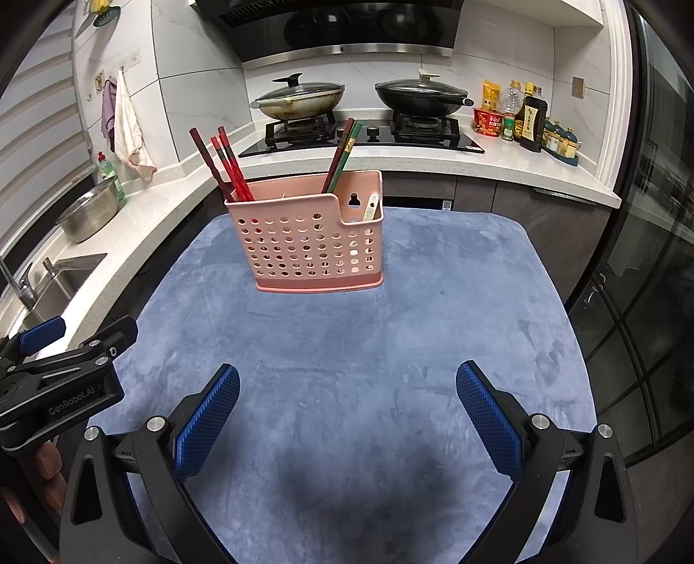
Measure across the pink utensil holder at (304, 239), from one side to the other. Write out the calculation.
Real size ~ 15.7 cm
Edges: (302, 175), (310, 292)
Apparent size = sqrt((310 - 302)**2 + (292 - 175)**2) = 117 px
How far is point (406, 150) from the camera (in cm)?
63.7
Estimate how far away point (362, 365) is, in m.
0.290
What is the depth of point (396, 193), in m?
0.685
